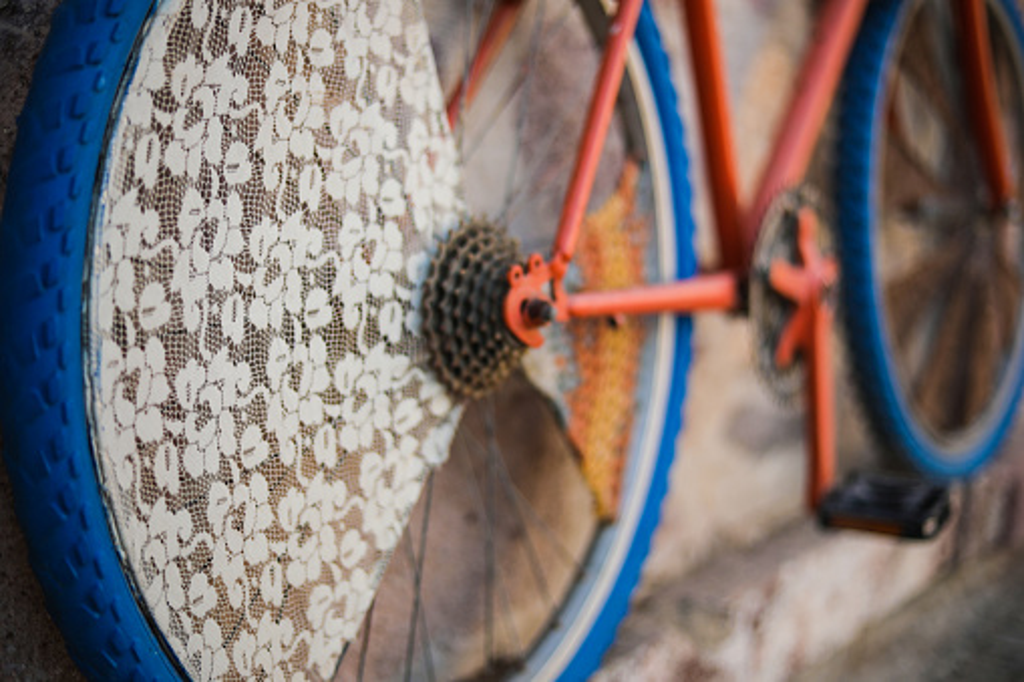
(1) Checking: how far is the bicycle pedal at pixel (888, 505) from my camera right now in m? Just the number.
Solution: 1.216
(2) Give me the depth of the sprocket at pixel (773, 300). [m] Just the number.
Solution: 1.144
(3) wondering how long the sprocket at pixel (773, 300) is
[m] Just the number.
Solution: 0.170
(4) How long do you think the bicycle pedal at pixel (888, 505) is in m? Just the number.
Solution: 0.109
